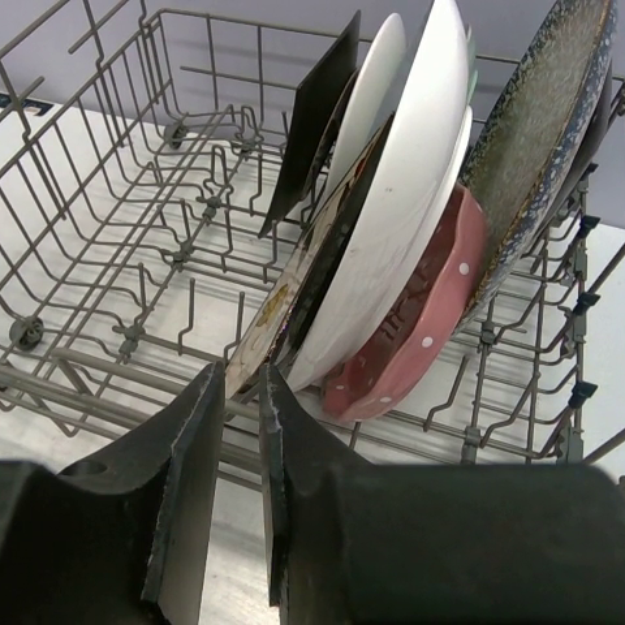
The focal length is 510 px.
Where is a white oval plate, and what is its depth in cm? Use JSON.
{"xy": [401, 214], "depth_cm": 20.3}
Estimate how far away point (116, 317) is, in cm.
48.7
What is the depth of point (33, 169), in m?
0.677
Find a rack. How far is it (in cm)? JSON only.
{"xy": [81, 279], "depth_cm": 54.3}
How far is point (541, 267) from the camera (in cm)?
51.7
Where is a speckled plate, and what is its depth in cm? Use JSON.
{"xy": [543, 83], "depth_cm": 37.8}
